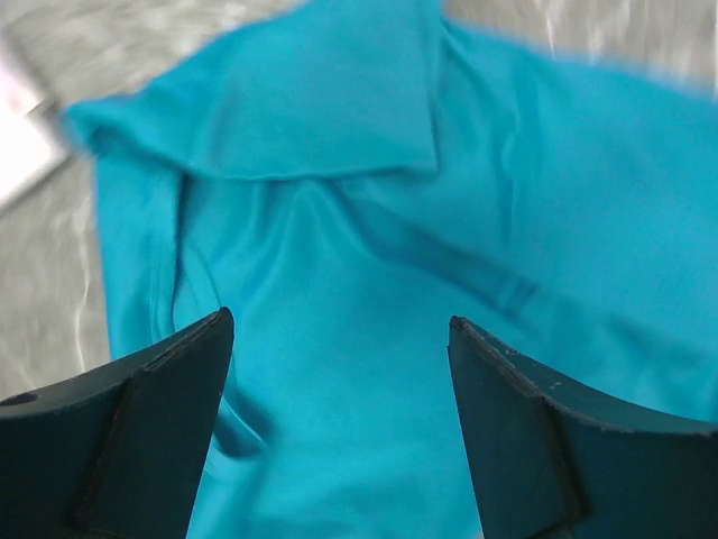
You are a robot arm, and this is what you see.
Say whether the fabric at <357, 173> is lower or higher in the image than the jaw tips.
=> higher
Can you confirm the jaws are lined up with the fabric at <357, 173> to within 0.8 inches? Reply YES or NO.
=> NO
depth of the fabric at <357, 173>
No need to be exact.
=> 10 inches
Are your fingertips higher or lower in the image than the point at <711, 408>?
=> higher
